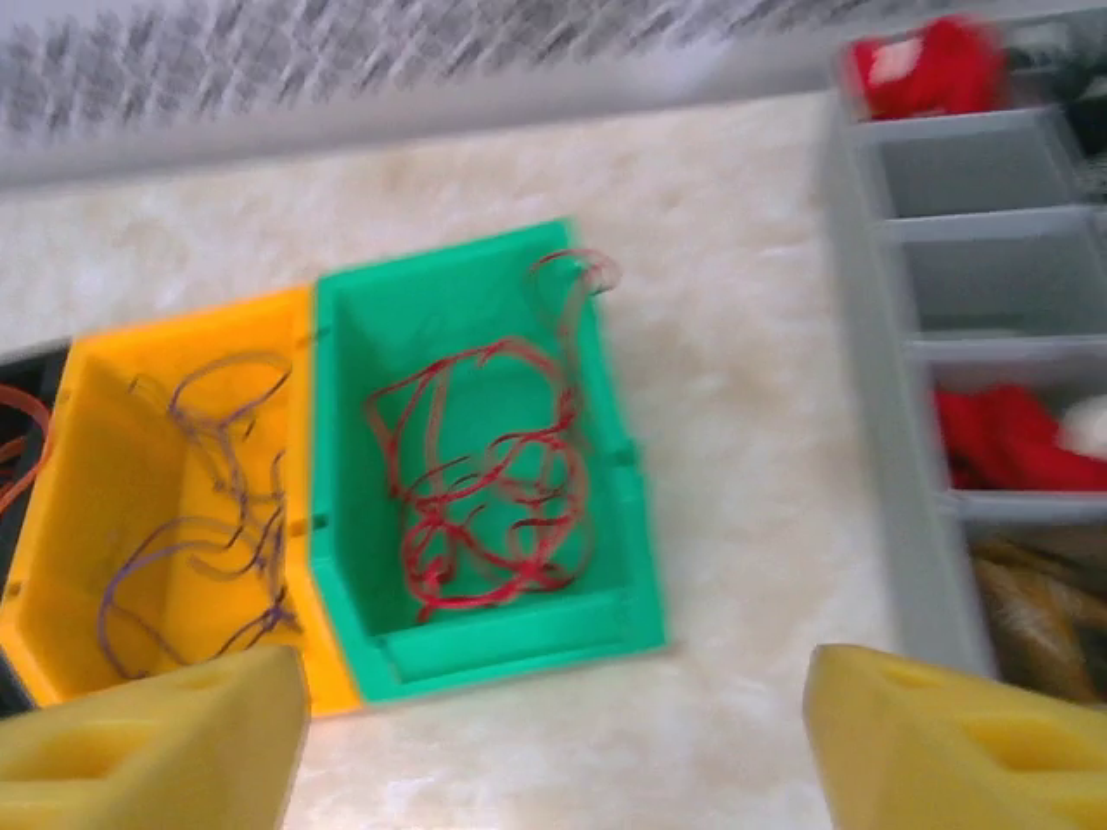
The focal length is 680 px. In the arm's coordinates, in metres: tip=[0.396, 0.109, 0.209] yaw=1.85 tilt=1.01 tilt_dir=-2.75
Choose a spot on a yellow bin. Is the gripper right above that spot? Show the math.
Yellow bin: at (125, 474)
Spot straight below the gripper: (646, 781)
Gap right in the image ≈ -0.227 m
Gap up in the image ≈ 0.125 m
Image right, in the arm's axes = (cos(yaw), sin(yaw)) = (cos(1.85), sin(1.85)) = (-0.276, 0.961)
Image up, in the arm's axes = (-sin(yaw), cos(yaw)) = (-0.961, -0.276)
Move = gap right × image right + gap up × image up = -0.227 × (-0.276, 0.961) + 0.125 × (-0.961, -0.276) = (-0.057, -0.253) m
Goal = tip + move = (0.396, 0.109) + (-0.057, -0.253) = (0.339, -0.144) m
Length of the move = √((-0.057)² + (-0.253)²) = 0.259 m
Lined up (within 0.02 m)? 0.259 ≥ 0.02, so no
